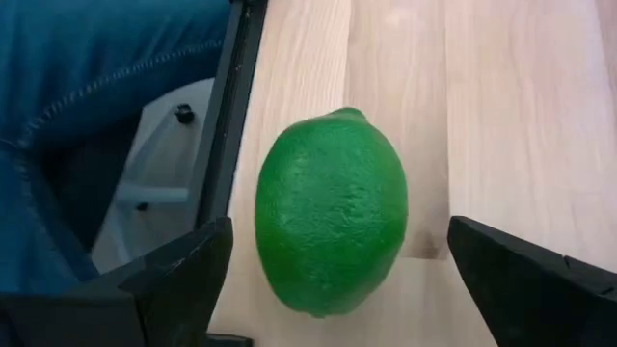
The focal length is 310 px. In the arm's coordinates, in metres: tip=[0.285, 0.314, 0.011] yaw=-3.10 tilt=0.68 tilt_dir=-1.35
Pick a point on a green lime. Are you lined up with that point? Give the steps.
Green lime: at (331, 203)
Spot straight below the gripper: (340, 228)
Offset right in the picture ≈ -0.001 m
Offset up in the picture ≈ 0.003 m
Picture right, in the arm's axes = (cos(yaw), sin(yaw)) = (cos(-3.10), sin(-3.10)) = (-0.999, -0.042)
Picture up, in the arm's axes = (-sin(yaw), cos(yaw)) = (0.042, -0.999)
Move = offset right * picture right + offset up * picture up = -0.001 * (-0.999, -0.042) + 0.003 * (0.042, -0.999) = (0.001, -0.003) m
New position = tip + move = (0.285, 0.314) + (0.001, -0.003) = (0.286, 0.311) m
Length of the move = sqrt(0.001^2 + (-0.003)^2) = 0.003 m
Lined up (within 0.02 m)? 0.003 < 0.02, so yes
